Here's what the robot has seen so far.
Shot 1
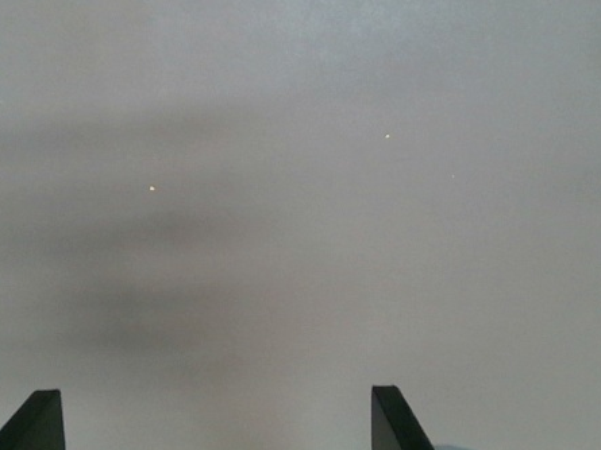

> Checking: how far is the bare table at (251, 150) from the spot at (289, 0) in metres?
Just about 0.147 metres.
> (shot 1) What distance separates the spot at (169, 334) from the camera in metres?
The camera is 0.587 metres from the spot at (169, 334).
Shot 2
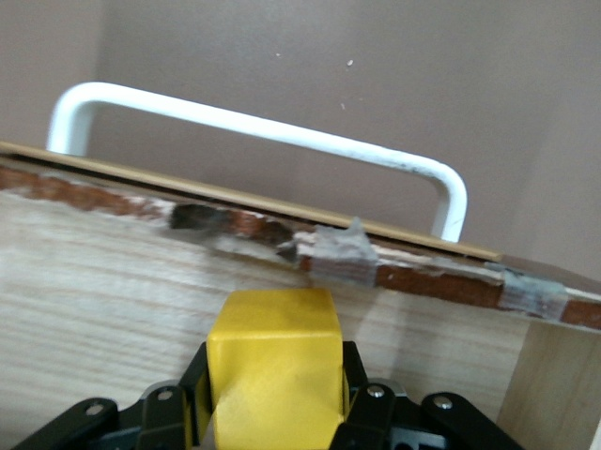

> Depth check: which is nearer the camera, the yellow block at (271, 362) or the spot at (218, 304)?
The yellow block at (271, 362) is closer to the camera.
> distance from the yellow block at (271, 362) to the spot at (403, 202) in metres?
0.202 metres
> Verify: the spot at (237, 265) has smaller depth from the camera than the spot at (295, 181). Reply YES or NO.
YES
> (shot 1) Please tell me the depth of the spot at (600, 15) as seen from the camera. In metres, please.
Roughly 0.510 metres from the viewpoint.
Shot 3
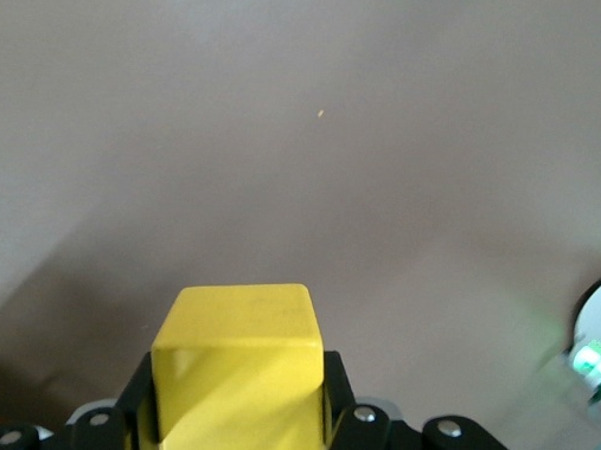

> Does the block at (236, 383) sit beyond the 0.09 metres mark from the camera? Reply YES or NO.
YES
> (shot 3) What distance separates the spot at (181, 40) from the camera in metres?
It's roughly 0.431 metres from the lens.
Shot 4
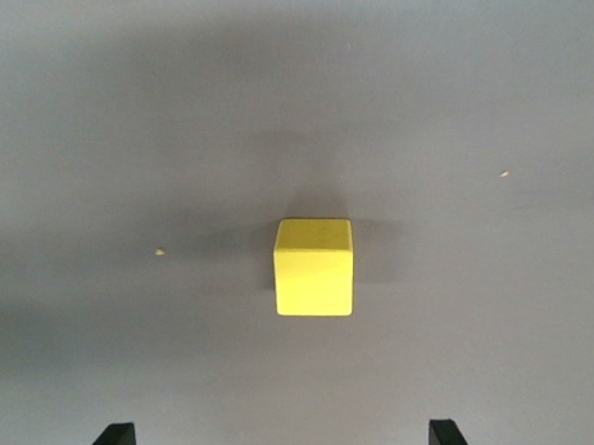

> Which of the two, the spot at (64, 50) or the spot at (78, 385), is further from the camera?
The spot at (78, 385) sits farther back.
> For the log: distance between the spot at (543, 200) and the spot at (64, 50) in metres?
Estimated: 0.324 metres.
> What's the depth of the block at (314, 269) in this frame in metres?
It's roughly 0.313 metres from the lens.
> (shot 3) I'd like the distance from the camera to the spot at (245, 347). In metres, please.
Maybe 0.127 metres.
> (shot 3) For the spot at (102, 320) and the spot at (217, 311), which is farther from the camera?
The spot at (102, 320) is further away.
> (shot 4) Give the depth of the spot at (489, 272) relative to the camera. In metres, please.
Estimated at 0.356 metres.
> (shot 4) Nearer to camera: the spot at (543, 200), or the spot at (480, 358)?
Going with the spot at (543, 200).
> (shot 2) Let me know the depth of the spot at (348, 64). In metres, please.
The spot at (348, 64) sits about 0.273 metres away.
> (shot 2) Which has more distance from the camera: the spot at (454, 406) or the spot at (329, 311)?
The spot at (329, 311) is the more distant one.
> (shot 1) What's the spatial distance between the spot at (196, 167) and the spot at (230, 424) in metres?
Somewhere around 0.317 metres.
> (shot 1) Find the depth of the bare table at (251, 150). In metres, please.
About 0.527 metres from the camera.
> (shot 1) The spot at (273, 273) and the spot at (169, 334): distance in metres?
Around 0.140 metres.
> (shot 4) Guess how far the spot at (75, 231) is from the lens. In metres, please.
Maybe 0.369 metres.
